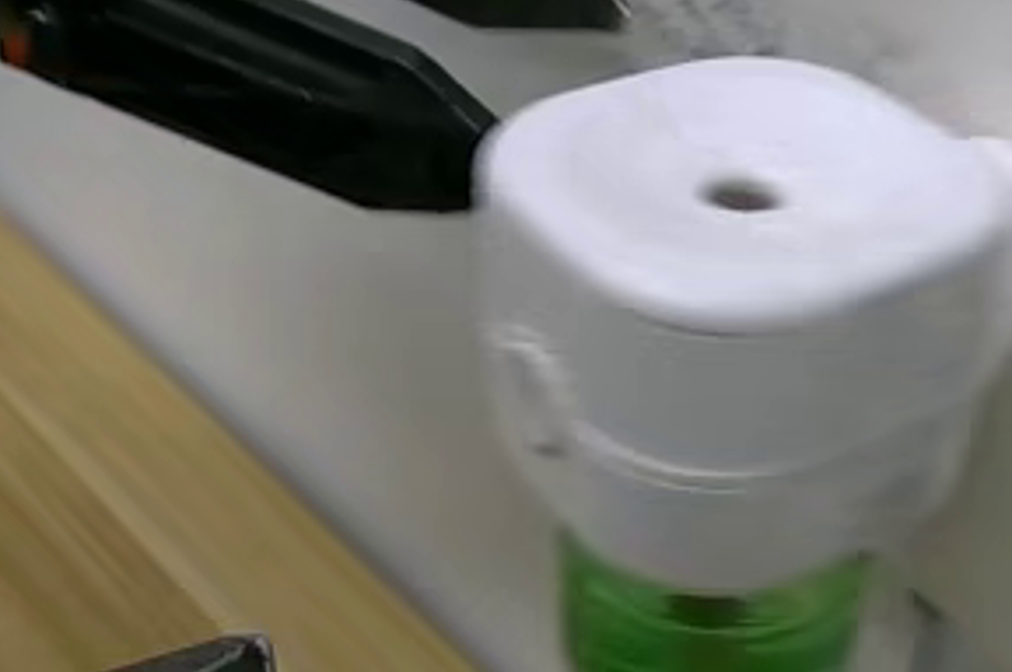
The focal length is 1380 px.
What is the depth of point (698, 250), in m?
0.151
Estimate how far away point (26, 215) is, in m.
0.586
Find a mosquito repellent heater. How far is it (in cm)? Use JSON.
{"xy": [751, 278], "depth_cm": 14.7}
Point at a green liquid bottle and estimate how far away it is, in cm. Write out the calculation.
Position in the image: (719, 635)
Edge pixels: (566, 642), (849, 662)
Apparent span = √((849 - 566)² + (662 - 642)²) = 284 px
Physical span ≈ 4.1 cm
Depth = focal length · physical span / apparent span = 1380 · 4.1 / 284 = 19.9 cm
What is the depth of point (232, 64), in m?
0.207
